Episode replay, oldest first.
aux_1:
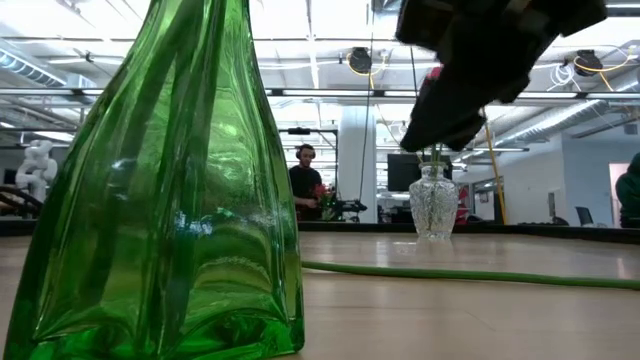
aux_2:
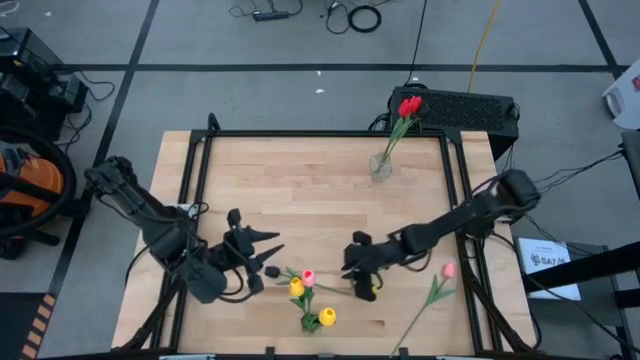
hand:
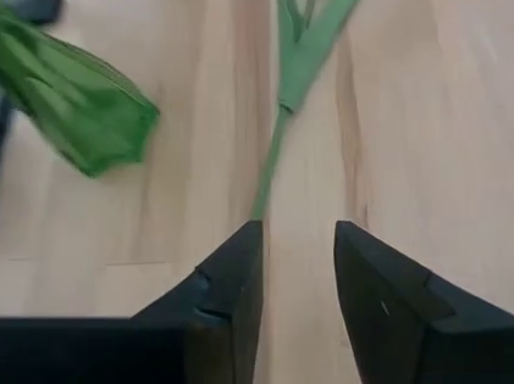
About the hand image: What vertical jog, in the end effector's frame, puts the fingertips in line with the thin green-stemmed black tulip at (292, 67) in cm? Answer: Should be 3.0 cm up.
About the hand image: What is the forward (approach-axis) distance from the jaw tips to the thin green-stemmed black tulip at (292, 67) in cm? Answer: Something like 13.6 cm.
